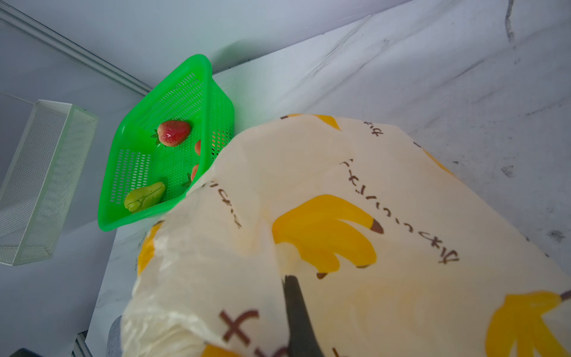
Compute the depth of the green basket located at (189, 98) in camera coordinates. Round it. Reply in plain English. -> Its depth is about 44 centimeters.
Grasp planning: width of the red-green fruit located at (173, 130)? Round it. Reply in plain English. -> Probably around 7 centimeters.
